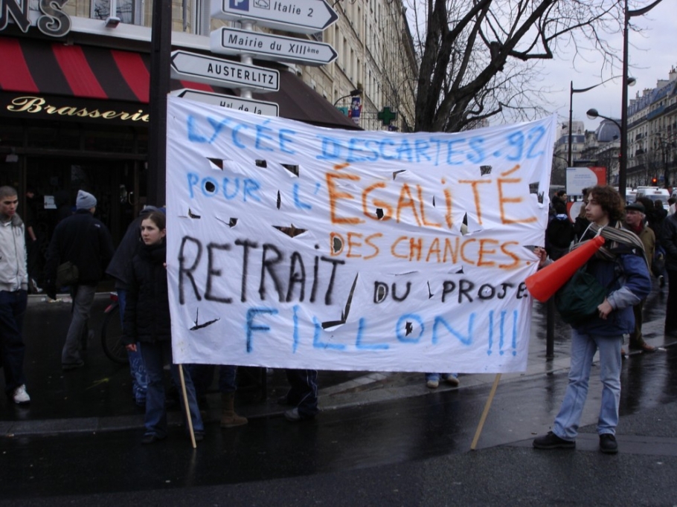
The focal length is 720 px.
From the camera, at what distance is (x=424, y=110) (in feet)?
37.1

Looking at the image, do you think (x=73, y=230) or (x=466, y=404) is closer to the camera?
(x=466, y=404)

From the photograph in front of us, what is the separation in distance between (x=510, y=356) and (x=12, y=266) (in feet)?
13.9

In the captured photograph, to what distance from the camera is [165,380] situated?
22.9 feet

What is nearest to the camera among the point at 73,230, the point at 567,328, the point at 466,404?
the point at 466,404

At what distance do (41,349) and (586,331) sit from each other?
6360mm

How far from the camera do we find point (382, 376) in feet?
24.0

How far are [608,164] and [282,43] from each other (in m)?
70.7

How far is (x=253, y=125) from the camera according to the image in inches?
206

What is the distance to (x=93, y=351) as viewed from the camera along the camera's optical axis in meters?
8.45

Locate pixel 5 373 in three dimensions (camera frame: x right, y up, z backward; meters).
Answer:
(-2.92, -1.05, -6.27)

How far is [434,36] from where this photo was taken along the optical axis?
11.4 meters

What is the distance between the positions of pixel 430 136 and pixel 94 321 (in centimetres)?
713

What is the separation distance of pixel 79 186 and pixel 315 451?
10064mm

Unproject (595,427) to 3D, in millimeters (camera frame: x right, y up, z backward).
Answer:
(2015, -1362, -5609)

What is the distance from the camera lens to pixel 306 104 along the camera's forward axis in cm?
1568

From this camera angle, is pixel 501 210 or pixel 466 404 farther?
pixel 466 404

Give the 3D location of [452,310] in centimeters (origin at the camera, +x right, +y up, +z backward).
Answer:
(83, -41, -521)

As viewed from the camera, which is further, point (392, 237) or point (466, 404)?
point (466, 404)

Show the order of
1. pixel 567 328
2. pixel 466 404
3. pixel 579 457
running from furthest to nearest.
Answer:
pixel 567 328 > pixel 466 404 > pixel 579 457

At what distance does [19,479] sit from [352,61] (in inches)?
1221

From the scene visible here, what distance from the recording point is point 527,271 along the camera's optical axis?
5.19 m

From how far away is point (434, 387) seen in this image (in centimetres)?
685
